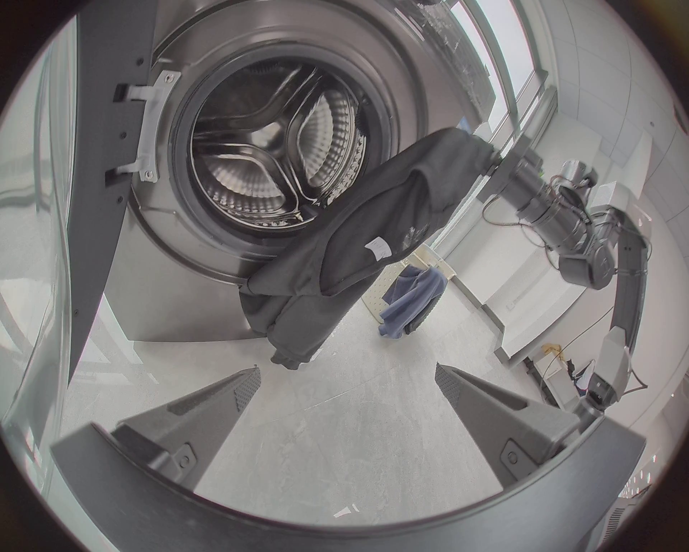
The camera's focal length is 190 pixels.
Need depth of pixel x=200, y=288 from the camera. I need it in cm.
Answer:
28.7
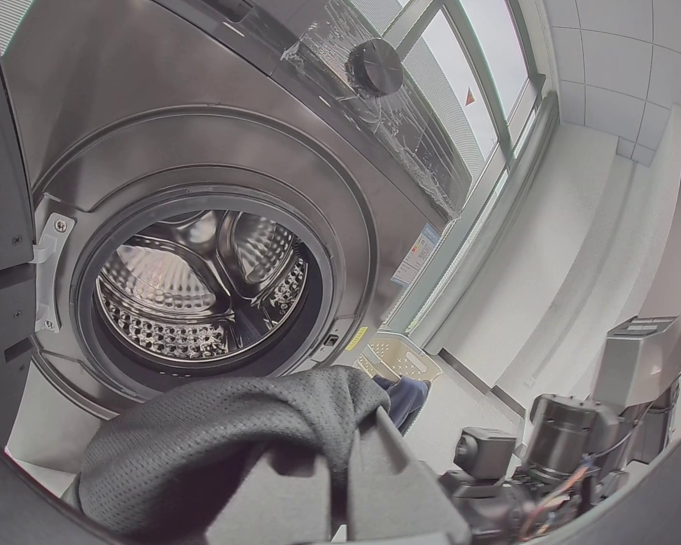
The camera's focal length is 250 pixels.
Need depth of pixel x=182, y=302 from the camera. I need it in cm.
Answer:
53.2
